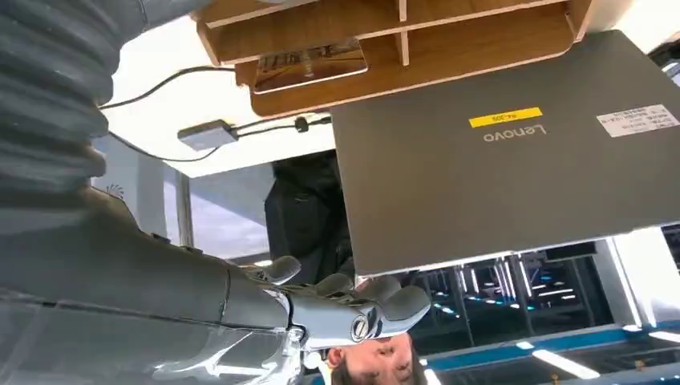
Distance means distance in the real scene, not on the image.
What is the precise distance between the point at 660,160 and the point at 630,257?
552.9cm

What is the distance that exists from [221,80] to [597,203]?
1.306 feet

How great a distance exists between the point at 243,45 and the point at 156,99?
0.917 feet

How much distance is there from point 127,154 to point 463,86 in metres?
1.369

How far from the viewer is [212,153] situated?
0.568m

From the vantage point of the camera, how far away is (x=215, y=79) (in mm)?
395

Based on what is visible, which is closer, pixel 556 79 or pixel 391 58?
pixel 391 58

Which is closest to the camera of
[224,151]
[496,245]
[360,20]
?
[360,20]

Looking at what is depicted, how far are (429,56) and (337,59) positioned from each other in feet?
0.216

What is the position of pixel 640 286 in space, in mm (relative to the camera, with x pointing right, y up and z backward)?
(3866, -1182, -4429)

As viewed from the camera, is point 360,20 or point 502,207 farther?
point 502,207

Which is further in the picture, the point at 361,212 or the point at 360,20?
the point at 361,212

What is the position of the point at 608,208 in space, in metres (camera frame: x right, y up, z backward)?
(0.230, -0.011, -0.295)

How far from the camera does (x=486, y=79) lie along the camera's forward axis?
1.265 ft

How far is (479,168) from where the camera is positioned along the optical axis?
0.329 metres

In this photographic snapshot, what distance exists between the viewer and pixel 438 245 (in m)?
0.296

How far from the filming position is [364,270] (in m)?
0.291

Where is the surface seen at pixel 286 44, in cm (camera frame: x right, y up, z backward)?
(-2.8, 7.9, -18.2)

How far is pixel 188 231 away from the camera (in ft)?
6.329

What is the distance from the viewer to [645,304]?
14.422 ft

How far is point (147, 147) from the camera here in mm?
510

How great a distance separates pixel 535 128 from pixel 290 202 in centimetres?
54.0

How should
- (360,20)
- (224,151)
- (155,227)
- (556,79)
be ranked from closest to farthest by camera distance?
(360,20) < (556,79) < (224,151) < (155,227)
